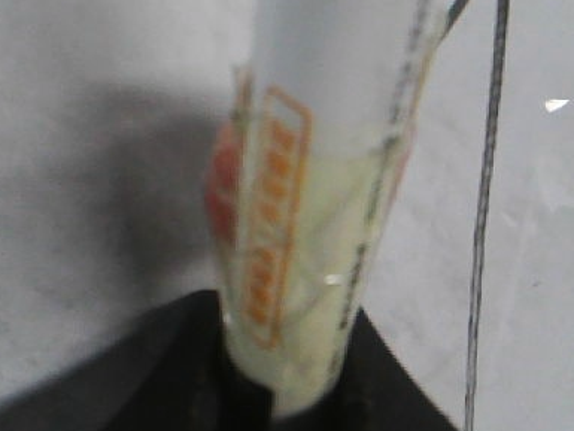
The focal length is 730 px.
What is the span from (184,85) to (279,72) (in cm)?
3.0

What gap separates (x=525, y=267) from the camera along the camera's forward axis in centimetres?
17.9

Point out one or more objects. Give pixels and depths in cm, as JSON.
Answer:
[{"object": "marker", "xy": [313, 212], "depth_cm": 7.4}]

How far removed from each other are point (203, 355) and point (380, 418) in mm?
24

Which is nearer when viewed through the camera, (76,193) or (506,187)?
(76,193)

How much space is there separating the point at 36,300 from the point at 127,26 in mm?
39

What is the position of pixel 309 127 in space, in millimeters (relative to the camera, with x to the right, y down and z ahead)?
(2, -8, 67)

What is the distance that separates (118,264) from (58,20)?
37 mm

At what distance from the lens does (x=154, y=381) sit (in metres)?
0.088

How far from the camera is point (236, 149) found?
0.086m

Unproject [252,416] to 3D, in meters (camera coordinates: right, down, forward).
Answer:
(-0.004, 0.024, 0.091)

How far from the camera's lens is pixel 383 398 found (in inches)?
3.36

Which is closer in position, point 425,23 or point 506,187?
point 425,23

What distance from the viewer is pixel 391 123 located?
120 mm

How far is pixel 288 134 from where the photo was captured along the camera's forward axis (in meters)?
0.068

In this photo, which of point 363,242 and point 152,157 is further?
point 363,242

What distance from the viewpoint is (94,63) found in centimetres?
9.1

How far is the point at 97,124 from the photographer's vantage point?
0.095m
